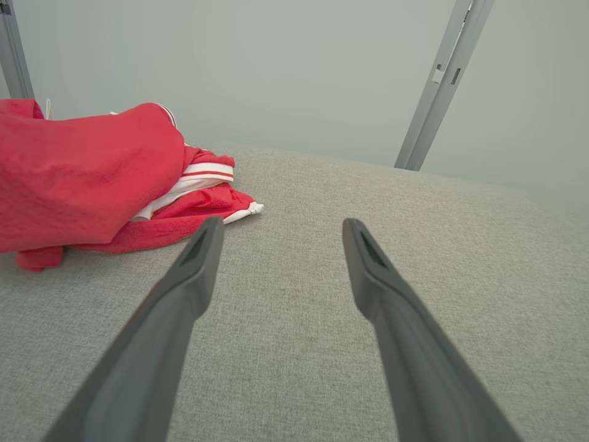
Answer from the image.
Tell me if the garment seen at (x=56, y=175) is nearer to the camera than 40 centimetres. yes
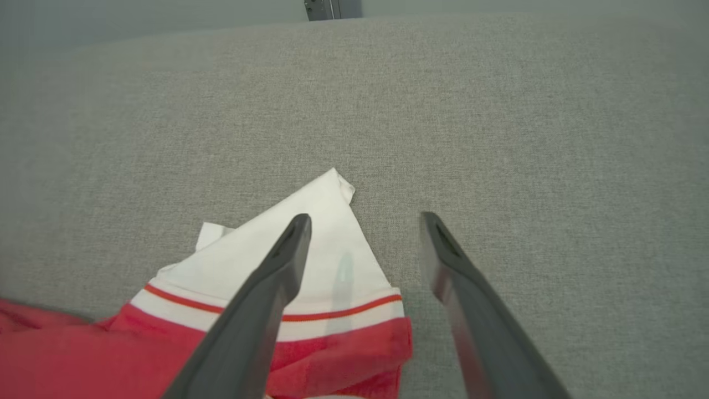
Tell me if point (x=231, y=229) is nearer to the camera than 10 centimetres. no
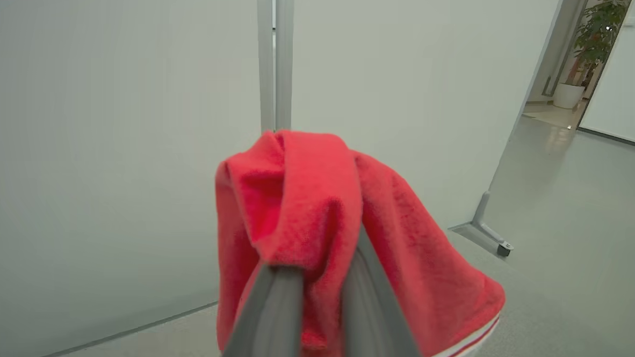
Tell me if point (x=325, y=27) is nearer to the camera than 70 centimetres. yes
